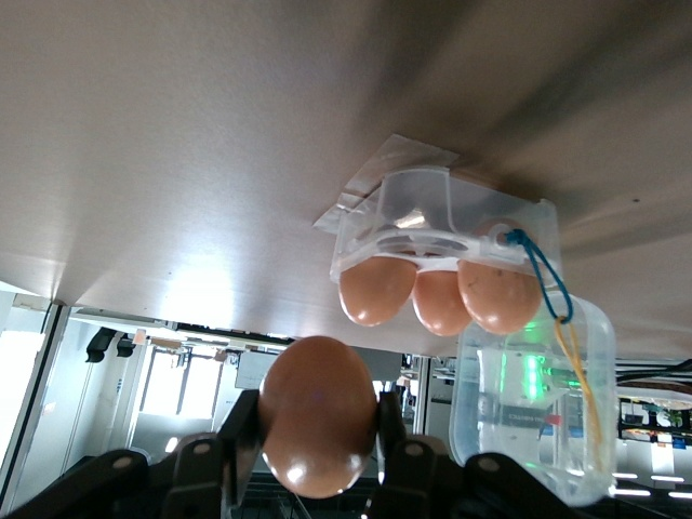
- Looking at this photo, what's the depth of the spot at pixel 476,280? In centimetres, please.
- 19.4 cm
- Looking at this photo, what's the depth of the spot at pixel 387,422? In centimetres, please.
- 13.2 cm
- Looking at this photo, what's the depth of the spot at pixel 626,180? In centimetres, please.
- 17.1 cm
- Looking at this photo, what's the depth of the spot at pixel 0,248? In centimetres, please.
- 49.0 cm
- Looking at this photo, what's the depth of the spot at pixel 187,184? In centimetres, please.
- 23.3 cm
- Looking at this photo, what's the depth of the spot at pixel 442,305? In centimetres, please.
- 23.1 cm
